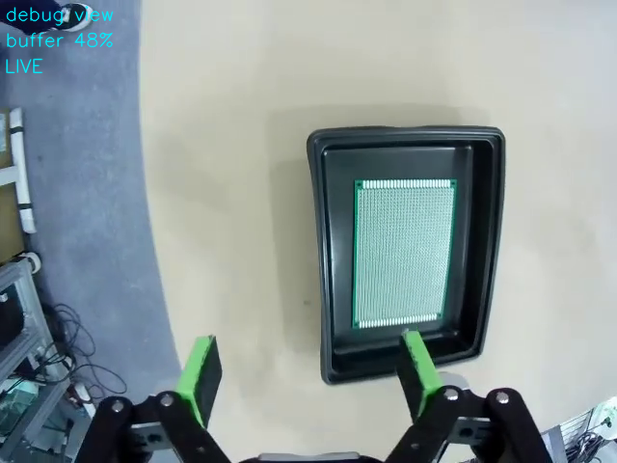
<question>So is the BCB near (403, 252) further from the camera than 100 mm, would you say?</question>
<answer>yes</answer>
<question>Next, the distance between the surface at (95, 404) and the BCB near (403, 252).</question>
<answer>approx. 1783 mm</answer>
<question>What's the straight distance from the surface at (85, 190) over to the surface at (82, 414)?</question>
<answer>approx. 1198 mm</answer>
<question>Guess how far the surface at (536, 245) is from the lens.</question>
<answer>approx. 271 mm</answer>
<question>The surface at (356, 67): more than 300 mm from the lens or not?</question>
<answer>no</answer>
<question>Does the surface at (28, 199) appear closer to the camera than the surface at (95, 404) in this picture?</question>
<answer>yes</answer>
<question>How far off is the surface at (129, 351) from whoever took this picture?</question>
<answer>approx. 1269 mm</answer>
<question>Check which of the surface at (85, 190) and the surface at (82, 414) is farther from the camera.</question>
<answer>the surface at (82, 414)</answer>
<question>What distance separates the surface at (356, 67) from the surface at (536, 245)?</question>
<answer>approx. 222 mm</answer>
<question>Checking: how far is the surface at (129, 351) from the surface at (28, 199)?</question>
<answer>approx. 750 mm</answer>
